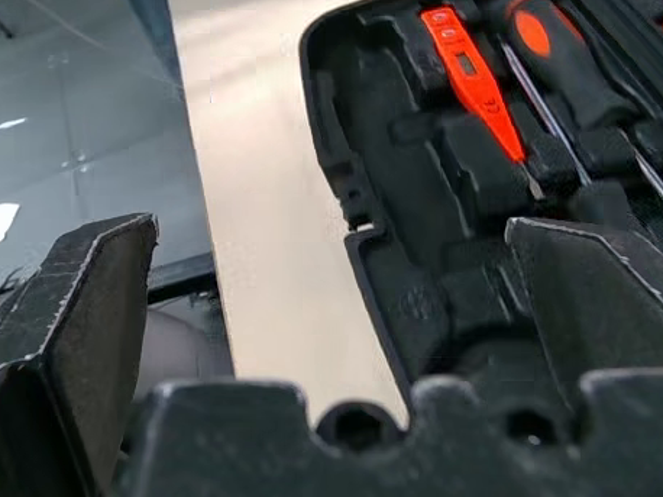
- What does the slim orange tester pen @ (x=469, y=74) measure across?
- 1.9 cm.
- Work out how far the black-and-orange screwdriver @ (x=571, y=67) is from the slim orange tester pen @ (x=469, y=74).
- 4.2 cm.
